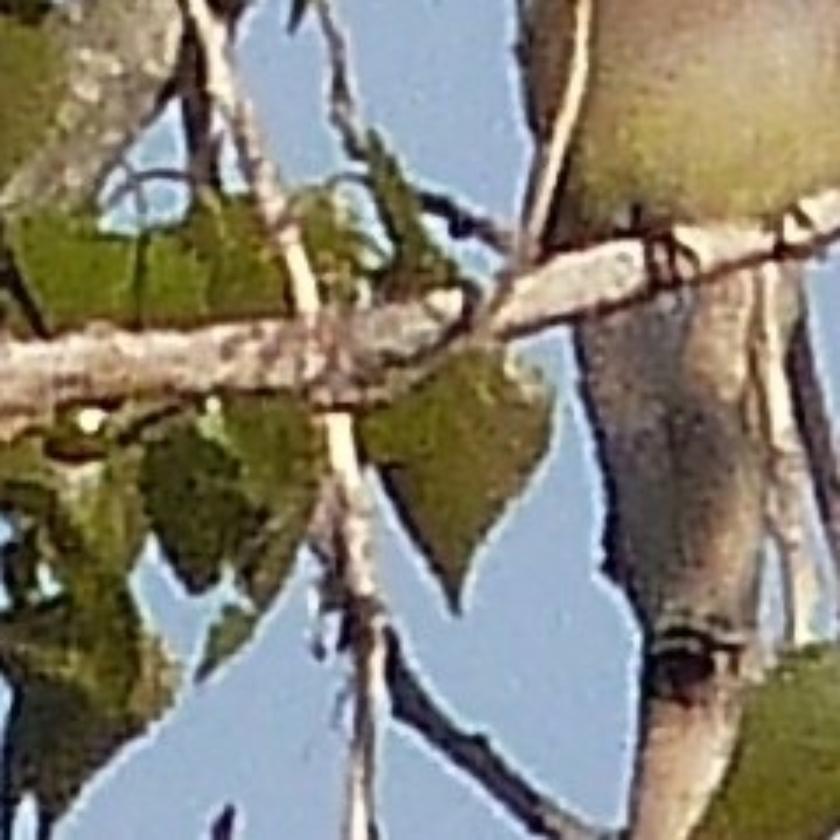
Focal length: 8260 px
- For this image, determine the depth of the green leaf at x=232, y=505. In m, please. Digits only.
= 1.41
